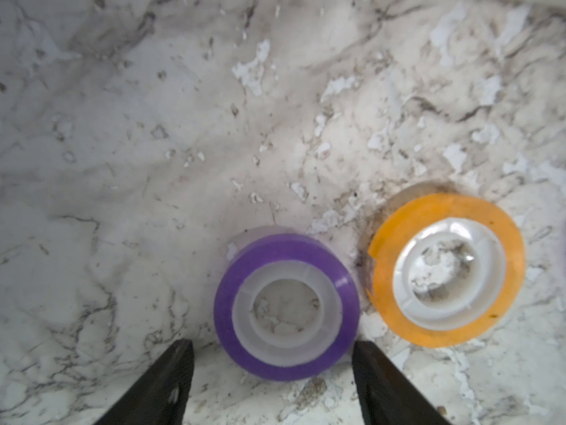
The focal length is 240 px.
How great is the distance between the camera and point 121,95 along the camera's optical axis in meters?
0.07

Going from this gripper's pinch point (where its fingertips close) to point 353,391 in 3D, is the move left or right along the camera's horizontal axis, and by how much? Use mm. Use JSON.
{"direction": "right", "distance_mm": 34}

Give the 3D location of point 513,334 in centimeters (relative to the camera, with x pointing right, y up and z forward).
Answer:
(9.5, -4.7, 10.2)

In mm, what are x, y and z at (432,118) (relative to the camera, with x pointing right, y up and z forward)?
(51, 30, 84)

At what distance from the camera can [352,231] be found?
89 mm

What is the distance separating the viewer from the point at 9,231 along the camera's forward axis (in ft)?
0.26

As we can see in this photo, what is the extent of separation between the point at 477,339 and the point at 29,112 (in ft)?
0.60

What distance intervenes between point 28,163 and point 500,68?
16.0 cm

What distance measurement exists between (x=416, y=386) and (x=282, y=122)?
4.59 inches

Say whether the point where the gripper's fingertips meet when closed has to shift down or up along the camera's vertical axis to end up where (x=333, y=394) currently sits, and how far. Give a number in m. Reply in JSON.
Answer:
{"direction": "down", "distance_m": 0.021}

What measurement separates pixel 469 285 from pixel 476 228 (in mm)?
24

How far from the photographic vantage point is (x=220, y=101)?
7.8 centimetres

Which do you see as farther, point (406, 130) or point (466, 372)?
point (466, 372)

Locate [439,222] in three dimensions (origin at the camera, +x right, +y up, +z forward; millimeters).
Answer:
(54, -3, 86)

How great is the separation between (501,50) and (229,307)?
121 mm

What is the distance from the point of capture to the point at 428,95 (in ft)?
0.27

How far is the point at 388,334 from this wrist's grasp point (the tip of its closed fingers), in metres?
0.05

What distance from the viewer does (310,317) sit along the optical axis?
9.4cm

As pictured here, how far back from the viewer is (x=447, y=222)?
0.283ft

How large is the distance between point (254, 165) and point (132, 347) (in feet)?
0.27

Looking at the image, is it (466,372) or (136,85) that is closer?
(136,85)

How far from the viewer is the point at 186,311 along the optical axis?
9.0 cm

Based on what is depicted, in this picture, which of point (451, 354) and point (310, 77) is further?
point (451, 354)

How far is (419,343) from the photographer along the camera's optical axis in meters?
0.09

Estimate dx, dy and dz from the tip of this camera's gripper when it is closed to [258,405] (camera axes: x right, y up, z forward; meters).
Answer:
(-0.007, -0.026, 0.006)
